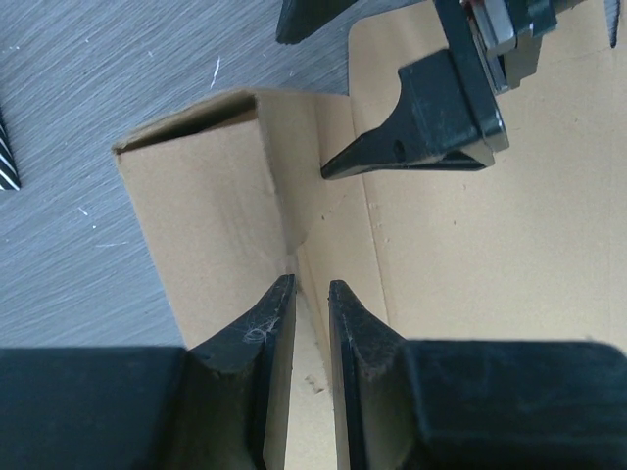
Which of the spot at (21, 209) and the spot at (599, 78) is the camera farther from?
Of the pair the spot at (21, 209) and the spot at (599, 78), the one farther out is the spot at (21, 209).

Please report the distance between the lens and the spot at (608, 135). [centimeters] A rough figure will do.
The spot at (608, 135) appears at a camera distance of 27 cm.

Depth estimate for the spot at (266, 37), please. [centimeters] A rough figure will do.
Relative to the camera, the spot at (266, 37) sits at a depth of 29 cm.

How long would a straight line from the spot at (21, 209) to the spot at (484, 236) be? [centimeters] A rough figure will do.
The spot at (21, 209) and the spot at (484, 236) sit about 43 cm from each other.

